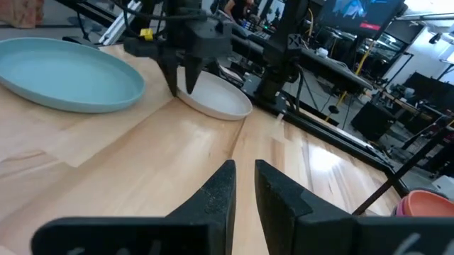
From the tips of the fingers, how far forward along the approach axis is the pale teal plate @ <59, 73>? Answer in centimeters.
Looks like 23.8 cm.
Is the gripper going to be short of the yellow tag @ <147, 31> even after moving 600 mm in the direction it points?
Nope.
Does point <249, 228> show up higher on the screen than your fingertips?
Nope.
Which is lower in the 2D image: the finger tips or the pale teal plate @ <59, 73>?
The finger tips are lower in the 2D image.
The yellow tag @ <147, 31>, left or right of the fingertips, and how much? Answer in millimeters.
125 mm left, approximately.
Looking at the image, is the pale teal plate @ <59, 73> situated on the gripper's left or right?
Looks like left.
